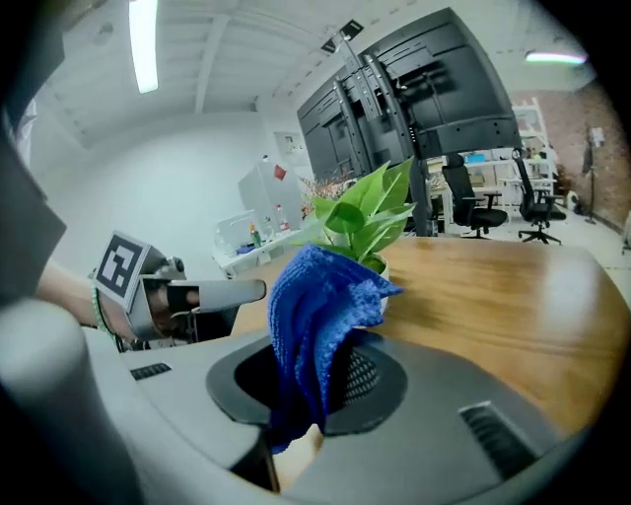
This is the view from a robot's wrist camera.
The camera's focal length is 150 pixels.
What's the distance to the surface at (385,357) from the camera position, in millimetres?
Roughly 57 mm.

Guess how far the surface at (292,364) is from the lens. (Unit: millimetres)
The camera is 71 mm from the surface at (292,364).

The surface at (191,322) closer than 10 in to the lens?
yep

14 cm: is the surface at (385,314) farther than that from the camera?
yep

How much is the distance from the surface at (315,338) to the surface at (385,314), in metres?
They're about 0.172 m apart.

